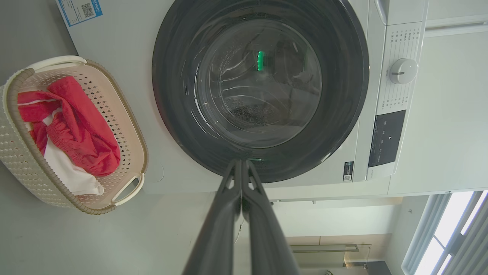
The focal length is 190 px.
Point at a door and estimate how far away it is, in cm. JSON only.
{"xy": [261, 88], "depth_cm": 46.4}
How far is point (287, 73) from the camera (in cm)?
43.6
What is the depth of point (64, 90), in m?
0.348
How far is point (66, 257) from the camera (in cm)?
38.0
